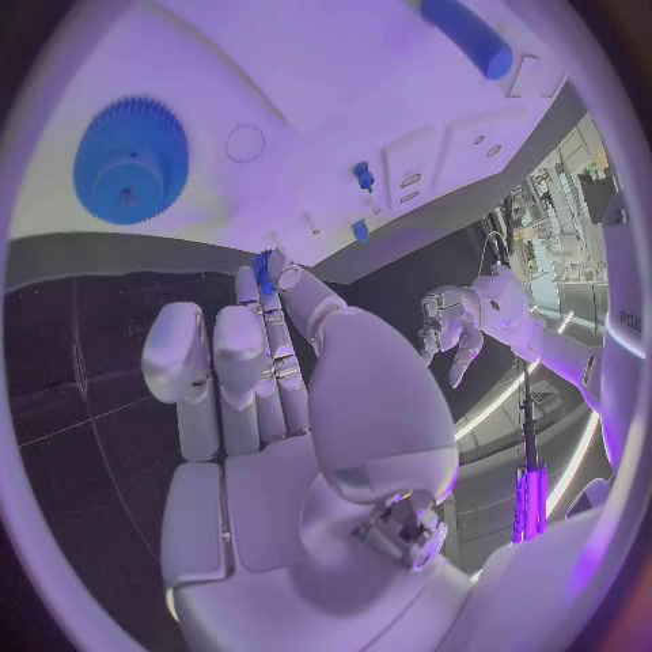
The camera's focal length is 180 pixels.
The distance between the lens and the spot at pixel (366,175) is 13.3 centimetres.
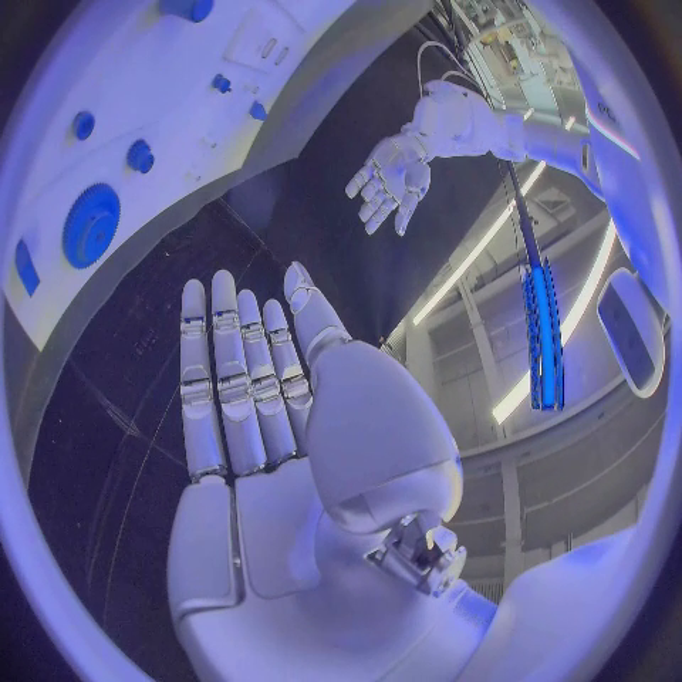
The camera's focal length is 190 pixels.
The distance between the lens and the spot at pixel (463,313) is 241.5 centimetres.
